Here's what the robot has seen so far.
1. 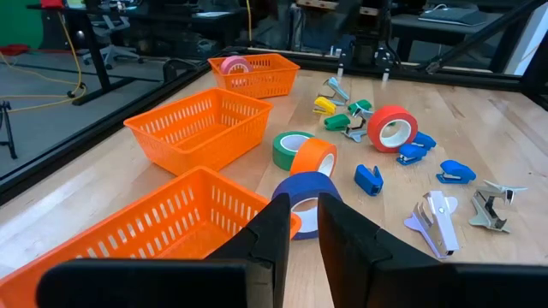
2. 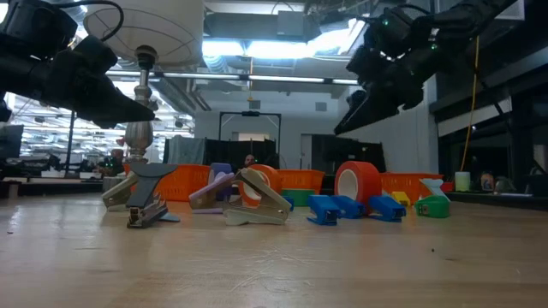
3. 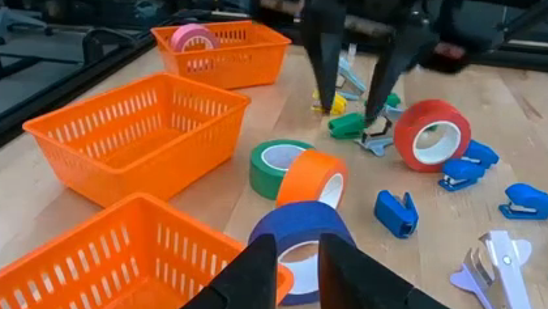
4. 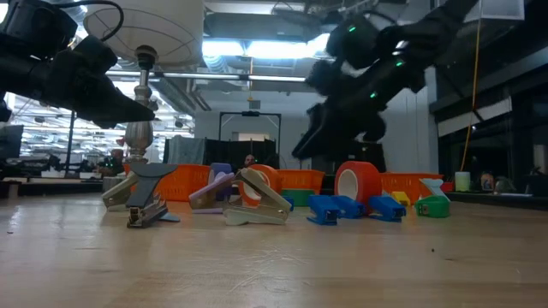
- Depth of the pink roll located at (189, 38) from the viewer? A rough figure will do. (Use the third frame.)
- 54 cm.
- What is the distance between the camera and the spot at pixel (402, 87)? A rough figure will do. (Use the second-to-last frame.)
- 58 cm.
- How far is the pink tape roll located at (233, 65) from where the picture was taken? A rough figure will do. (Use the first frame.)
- 53 cm.
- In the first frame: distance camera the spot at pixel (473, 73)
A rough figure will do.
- 67 cm.
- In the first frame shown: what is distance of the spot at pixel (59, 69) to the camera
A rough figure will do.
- 323 cm.
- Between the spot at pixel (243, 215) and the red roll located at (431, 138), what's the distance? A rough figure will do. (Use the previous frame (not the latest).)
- 18 cm.
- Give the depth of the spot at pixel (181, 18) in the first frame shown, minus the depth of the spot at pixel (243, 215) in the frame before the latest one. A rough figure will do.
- 156 cm.
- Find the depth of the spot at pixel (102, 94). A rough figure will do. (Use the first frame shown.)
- 268 cm.
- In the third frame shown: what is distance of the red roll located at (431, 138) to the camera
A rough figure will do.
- 37 cm.
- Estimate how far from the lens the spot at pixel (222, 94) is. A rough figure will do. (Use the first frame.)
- 41 cm.
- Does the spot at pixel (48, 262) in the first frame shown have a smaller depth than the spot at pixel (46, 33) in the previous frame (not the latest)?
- Yes.
